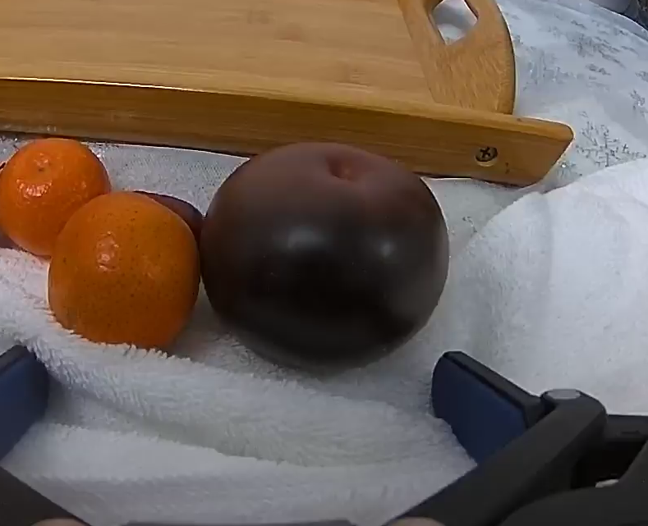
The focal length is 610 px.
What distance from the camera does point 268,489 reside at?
11.5 cm

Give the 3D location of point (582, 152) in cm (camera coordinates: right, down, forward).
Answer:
(11.8, -4.7, 25.7)

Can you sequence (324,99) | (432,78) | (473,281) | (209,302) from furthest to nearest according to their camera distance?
1. (432,78)
2. (324,99)
3. (473,281)
4. (209,302)

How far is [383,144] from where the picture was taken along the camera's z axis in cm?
21.0

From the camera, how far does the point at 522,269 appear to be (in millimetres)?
172

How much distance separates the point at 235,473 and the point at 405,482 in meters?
0.035

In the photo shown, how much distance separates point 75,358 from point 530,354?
0.383 ft

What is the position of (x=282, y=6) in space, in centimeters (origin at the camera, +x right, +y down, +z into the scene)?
(-2.1, -14.2, 32.0)

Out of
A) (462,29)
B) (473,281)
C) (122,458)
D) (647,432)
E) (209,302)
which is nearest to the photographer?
(647,432)

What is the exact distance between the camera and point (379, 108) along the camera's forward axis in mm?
200

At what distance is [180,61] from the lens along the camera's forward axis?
25.2cm

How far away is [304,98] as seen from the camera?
19.8 centimetres

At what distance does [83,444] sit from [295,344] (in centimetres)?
5.3

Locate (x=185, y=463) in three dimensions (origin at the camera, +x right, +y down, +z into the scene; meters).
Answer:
(-0.028, 0.042, 0.121)

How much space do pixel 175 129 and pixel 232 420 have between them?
0.386 feet

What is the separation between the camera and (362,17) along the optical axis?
1.061 feet

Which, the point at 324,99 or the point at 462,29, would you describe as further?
the point at 462,29

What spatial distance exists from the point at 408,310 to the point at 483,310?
3.7 centimetres

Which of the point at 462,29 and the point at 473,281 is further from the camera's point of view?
the point at 462,29

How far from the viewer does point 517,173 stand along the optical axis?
0.713 feet

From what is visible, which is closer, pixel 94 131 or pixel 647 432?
pixel 647 432

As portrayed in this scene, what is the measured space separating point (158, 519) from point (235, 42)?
0.227 meters

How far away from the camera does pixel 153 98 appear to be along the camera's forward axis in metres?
0.197
